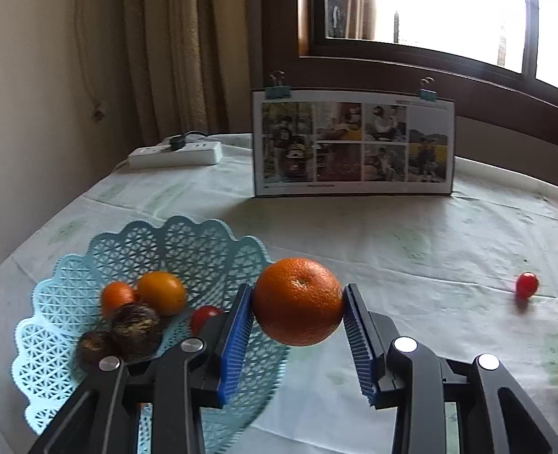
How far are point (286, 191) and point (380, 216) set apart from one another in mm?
128

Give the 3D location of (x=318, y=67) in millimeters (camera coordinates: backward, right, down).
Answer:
(-697, 106, -446)

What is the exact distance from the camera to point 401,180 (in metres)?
0.368

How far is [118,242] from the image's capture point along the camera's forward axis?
23.6 centimetres

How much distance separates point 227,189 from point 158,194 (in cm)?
10.7

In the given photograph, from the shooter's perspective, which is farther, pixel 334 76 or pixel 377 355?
pixel 334 76

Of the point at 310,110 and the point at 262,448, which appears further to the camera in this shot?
the point at 310,110

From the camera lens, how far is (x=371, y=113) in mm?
341

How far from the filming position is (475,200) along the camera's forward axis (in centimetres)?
35.2

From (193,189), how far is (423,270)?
327 mm

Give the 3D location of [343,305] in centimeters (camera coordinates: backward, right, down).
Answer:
(-11.2, 2.6, 3.3)

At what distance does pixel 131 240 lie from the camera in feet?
0.792

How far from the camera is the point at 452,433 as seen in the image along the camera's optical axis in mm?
123

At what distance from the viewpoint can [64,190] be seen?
612 millimetres

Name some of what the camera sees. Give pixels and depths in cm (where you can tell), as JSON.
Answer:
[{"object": "red tomato", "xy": [204, 317]}, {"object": "light-blue lattice basket", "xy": [189, 242], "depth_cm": 24.6}, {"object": "white power strip", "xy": [175, 155], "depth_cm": 47.7}, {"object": "photo board", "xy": [353, 144], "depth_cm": 35.5}]

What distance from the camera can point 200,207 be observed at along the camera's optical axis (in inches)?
14.39

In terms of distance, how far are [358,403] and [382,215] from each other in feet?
0.769

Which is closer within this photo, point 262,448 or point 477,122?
point 262,448
